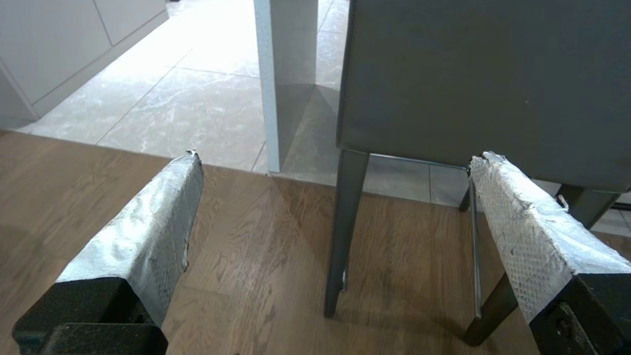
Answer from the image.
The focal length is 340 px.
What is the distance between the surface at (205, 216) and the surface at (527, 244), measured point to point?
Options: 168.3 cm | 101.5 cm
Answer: 101.5 cm
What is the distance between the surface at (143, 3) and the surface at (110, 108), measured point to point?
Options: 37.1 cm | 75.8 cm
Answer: 75.8 cm
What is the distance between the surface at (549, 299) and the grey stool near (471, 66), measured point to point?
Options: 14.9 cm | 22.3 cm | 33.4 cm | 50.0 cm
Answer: 33.4 cm
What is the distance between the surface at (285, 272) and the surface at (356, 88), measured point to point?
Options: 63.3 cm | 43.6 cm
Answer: 63.3 cm
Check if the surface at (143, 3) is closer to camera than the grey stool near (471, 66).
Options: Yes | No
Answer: No
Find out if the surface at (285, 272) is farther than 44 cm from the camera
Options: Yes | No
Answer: Yes
